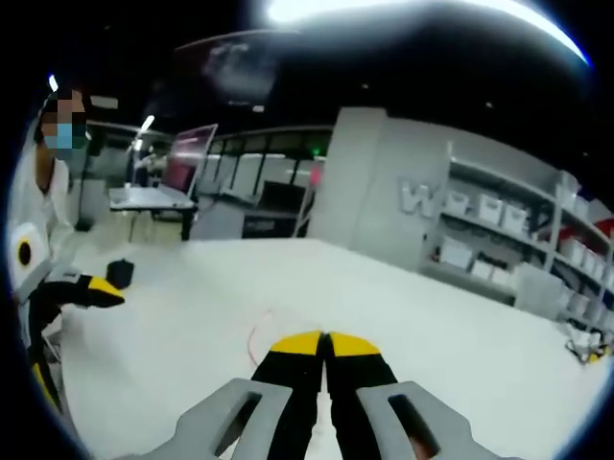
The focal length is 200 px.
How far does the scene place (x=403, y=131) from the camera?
6.095 ft

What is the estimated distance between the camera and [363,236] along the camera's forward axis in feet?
6.86

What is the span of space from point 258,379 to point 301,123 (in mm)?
3217

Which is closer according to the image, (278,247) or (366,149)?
(278,247)

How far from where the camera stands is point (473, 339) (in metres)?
0.29

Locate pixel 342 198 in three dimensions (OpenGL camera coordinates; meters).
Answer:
(0.269, 0.410, -2.156)

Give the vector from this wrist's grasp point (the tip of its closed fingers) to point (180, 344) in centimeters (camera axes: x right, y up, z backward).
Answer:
(-16.7, -6.8, -3.7)

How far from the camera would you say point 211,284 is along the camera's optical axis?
323 millimetres

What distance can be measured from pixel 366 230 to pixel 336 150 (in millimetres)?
982

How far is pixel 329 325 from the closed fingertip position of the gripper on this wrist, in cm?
19.4

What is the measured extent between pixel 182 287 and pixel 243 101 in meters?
0.41

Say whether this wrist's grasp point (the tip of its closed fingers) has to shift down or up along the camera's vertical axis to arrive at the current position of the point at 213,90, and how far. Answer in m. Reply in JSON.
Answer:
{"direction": "up", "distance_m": 0.427}

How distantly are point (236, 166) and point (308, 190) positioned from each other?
2.00 meters

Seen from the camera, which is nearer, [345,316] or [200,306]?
[200,306]

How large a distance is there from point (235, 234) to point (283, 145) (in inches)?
78.13

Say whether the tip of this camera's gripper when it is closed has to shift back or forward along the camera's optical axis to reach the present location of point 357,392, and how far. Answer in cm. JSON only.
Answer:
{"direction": "back", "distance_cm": 7.4}

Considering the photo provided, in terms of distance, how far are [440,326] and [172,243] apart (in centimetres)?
68.7

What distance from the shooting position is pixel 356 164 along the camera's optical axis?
2078 millimetres

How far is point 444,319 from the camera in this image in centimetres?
38.5

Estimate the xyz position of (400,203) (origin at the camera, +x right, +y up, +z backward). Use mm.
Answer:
(837, 335, -1915)

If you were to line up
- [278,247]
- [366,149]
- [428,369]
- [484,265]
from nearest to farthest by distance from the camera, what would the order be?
[428,369] → [278,247] → [484,265] → [366,149]

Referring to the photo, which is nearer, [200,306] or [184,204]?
[200,306]

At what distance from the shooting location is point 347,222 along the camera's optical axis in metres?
2.15

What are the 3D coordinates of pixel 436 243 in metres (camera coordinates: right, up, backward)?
(1.118, -0.070, -1.684)

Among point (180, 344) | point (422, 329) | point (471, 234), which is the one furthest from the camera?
point (471, 234)

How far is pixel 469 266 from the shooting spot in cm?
136.6

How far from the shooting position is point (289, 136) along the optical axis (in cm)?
295.6
